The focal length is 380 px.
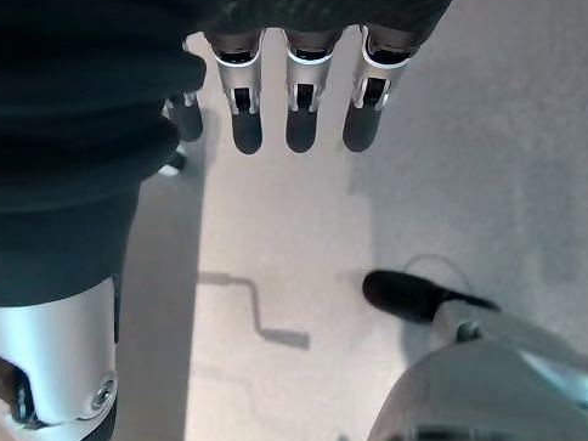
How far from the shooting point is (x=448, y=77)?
614mm

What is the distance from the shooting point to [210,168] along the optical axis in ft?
2.217

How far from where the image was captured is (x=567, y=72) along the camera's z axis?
581 millimetres

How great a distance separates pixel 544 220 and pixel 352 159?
0.276 metres

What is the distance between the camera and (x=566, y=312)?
552 millimetres

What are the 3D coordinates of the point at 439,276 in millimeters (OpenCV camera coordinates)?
(210, 82, 582)

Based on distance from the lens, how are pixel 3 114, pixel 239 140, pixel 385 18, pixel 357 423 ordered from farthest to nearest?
pixel 357 423 > pixel 239 140 > pixel 385 18 > pixel 3 114

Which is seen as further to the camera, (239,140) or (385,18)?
(239,140)

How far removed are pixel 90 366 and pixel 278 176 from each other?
540 mm

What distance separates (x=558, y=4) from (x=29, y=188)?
0.750 meters

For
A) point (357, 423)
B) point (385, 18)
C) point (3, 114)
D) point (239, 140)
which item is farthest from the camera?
point (357, 423)

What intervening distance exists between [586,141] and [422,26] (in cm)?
58.6

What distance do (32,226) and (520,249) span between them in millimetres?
622

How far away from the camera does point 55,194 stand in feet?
0.170

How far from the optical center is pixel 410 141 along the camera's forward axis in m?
0.614

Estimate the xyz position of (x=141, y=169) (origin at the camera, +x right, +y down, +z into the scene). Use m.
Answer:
(-0.024, -0.008, 0.060)

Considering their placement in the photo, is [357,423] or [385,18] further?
[357,423]

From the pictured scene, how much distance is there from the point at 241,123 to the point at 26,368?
15.3 cm

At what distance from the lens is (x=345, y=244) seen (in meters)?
0.611

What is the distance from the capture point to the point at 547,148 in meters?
0.577

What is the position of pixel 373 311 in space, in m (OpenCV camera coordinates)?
(0.119, 0.138, 0.589)

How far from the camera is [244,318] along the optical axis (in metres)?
0.628

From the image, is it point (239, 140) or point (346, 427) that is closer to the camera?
point (239, 140)
